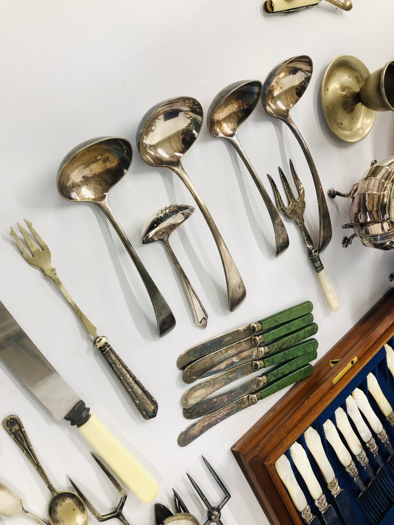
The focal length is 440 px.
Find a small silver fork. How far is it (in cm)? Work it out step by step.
Position in the image: (298, 217)
Opposite edges: (279, 168), (336, 311)
Apparent size = √((336 - 279)² + (311 - 168)²) = 154 px
True size ≈ 14.9 cm
Depth = focal length × true size / apparent size = 440 × 14.9 / 154 = 42.6 cm
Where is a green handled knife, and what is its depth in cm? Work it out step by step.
Position in the image: (240, 405)
Opposite edges: (177, 439), (312, 366)
Apparent size = √((312 - 177)² + (439 - 366)²) = 153 px
True size ≈ 13.3 cm
Depth = focal length × true size / apparent size = 440 × 13.3 / 153 = 38.2 cm
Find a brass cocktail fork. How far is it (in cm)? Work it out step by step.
Position in the image: (99, 340)
Opposite edges: (19, 223), (154, 416)
Apparent size = √((154 - 19)² + (416 - 223)²) = 236 px
True size ≈ 17.4 cm
Depth = focal length × true size / apparent size = 440 × 17.4 / 236 = 32.4 cm
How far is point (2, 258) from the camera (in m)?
0.306
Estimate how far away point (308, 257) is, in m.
0.444
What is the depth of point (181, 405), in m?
0.366
